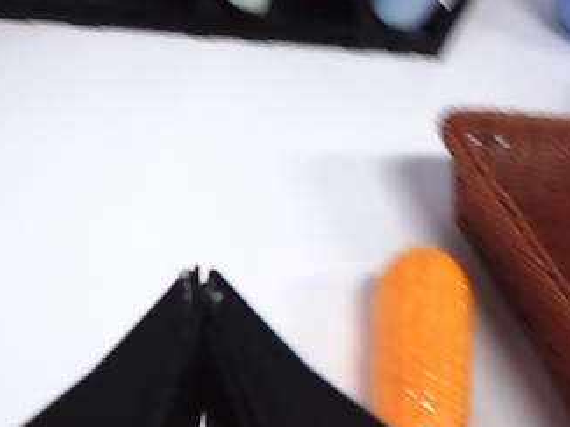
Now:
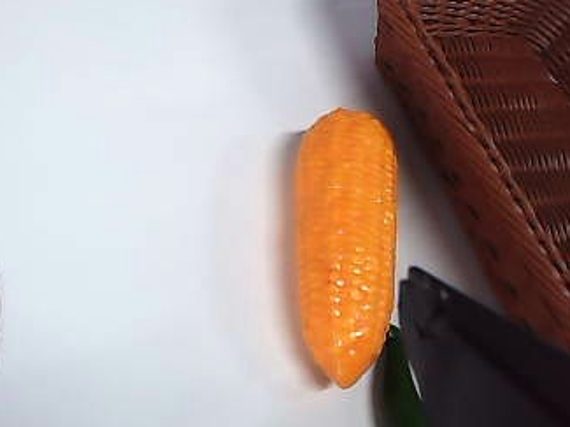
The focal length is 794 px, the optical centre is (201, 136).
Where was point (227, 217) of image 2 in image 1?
[310, 341]
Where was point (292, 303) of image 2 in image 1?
hidden
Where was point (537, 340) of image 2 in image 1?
on the gripper
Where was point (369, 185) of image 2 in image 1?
[440, 309]
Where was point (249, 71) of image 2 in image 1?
[334, 221]
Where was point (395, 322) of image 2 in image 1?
out of view
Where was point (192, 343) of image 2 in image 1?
out of view
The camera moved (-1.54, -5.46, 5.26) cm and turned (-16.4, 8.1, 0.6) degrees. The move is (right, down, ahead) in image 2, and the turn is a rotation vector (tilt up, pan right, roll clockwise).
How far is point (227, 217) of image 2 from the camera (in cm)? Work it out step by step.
Match in image 1: (310, 341)
Lens distortion: small
Corrected for the turn = (310, 341) rotated by (16.4, -8.1, -0.6) degrees = (196, 108)
Shift in y = 108 - 217 = -109 px
Pixels from centre = 108 - 136 = -28 px
Depth = (focal length · move down - pixels from centre · move ahead) / shift = (794 · (-5.46) - (-28) · 5.26) / (-109) = (-4335.24 - (-147.28)) / (-109) = -4187.96 / (-109) = 38.4 cm
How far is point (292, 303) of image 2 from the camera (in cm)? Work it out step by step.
Match in image 1: hidden, so can't triangulate
Depth by eye ≈ 36.9 cm
